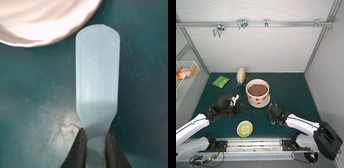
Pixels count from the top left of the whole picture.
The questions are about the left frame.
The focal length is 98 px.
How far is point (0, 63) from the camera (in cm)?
15.5
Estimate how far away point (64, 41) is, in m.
0.141
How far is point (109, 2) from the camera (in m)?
0.138
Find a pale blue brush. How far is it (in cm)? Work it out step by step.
Pixel: (96, 68)
Opposite edges: (75, 96), (117, 96)
Apparent span = 117 - 75 = 42 px
True span ≈ 3.4 cm
Distance = focal length * true span / apparent span = 98 * 3.4 / 42 = 7.9 cm
